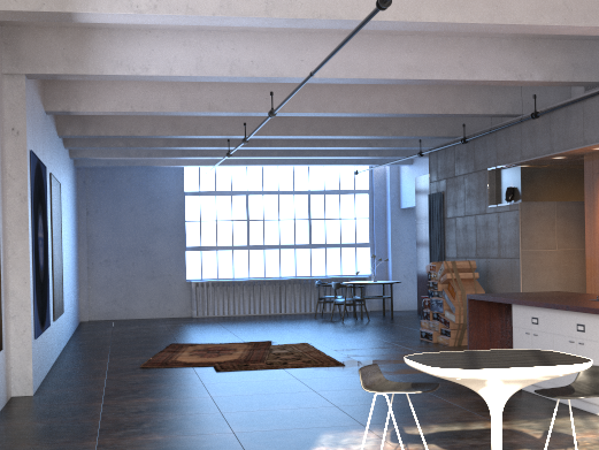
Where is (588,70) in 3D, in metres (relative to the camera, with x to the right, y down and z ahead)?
(3.48, -1.86, 12.23)

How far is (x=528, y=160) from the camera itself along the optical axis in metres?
14.3

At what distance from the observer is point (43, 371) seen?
41.2 ft

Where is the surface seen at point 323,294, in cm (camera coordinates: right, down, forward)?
(59, 168, 2469)

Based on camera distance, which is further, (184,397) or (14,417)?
(184,397)

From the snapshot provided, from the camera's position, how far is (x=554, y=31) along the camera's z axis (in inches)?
368

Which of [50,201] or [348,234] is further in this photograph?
[348,234]

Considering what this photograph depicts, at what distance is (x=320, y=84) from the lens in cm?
1462

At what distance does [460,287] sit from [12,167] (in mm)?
7140

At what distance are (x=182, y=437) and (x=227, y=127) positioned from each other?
376 inches

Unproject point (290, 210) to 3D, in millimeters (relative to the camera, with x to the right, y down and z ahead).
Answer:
(-220, -360, 24965)

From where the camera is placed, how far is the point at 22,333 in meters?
11.1

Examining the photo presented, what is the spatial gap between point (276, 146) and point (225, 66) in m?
7.74

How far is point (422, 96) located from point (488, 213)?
2.29 meters

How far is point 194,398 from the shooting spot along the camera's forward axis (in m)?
10.5

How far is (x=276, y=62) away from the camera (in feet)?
38.0

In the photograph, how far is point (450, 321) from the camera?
15447 millimetres

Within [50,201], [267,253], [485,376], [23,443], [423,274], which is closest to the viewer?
[485,376]

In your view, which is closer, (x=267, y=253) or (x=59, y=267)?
(x=59, y=267)

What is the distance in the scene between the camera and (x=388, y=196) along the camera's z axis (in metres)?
25.1

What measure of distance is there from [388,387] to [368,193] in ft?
64.2

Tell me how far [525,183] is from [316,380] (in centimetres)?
501

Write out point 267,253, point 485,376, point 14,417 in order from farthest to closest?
point 267,253, point 14,417, point 485,376
